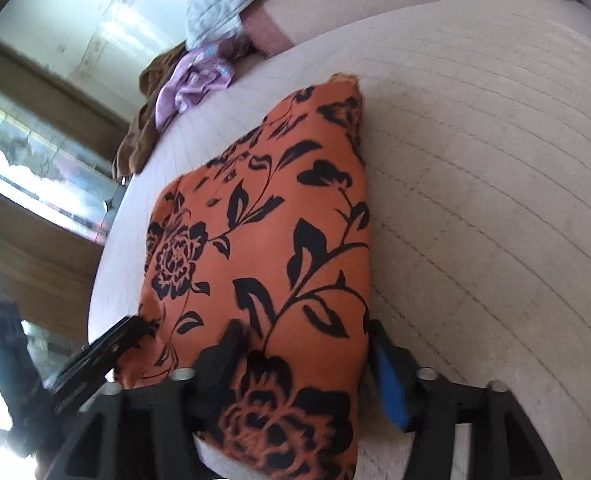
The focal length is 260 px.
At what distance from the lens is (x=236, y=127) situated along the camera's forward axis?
367 mm

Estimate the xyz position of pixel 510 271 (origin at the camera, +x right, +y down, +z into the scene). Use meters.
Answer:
(0.123, 0.016, 0.112)

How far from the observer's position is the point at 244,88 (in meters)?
0.449

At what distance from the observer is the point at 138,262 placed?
358mm

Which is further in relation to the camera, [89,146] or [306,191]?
[89,146]

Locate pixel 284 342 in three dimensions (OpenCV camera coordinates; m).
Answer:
(-0.005, 0.044, 0.108)

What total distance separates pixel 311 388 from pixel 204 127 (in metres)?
0.486

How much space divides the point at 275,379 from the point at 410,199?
141 mm

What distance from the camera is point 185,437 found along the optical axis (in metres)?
0.049

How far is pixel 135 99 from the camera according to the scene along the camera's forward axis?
39.54 inches

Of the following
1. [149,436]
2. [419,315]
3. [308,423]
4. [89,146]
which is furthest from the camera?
[89,146]

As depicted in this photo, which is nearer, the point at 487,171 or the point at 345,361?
the point at 345,361

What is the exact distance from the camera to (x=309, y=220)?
12.9cm

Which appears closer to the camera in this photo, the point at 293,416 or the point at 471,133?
the point at 293,416

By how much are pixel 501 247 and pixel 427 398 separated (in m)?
0.109

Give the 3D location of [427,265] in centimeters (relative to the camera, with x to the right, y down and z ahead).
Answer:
(7.9, 1.4, 14.3)

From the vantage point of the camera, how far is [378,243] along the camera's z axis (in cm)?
16.7

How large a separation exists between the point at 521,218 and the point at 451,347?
0.092 m

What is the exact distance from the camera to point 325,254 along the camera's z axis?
0.387 ft

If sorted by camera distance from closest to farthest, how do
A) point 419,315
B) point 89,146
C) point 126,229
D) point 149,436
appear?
point 149,436
point 419,315
point 126,229
point 89,146

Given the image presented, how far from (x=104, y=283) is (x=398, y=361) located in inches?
23.45

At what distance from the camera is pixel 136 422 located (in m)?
0.058

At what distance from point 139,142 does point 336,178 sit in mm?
674
